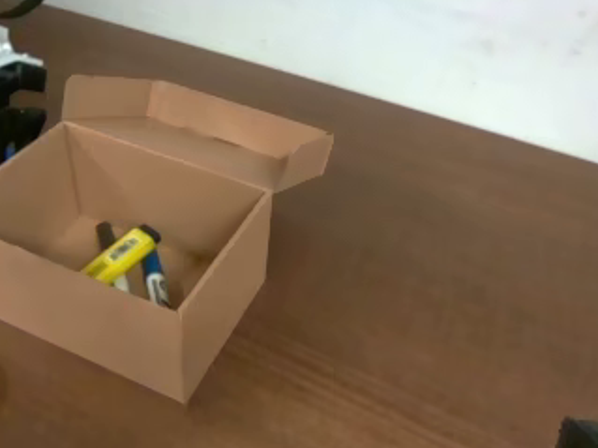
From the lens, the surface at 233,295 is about 0.451 metres away.
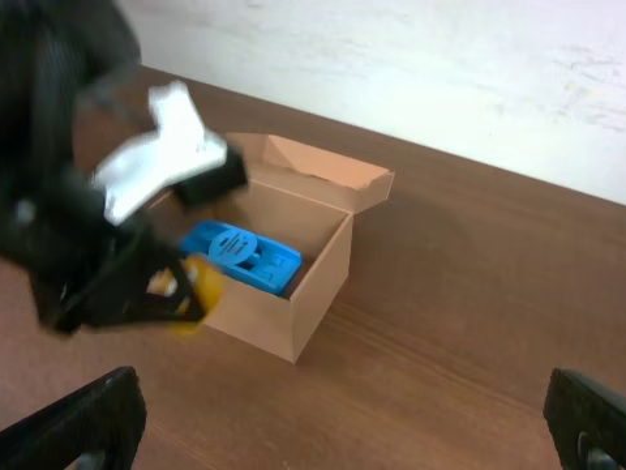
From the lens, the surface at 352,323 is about 0.466 metres away.
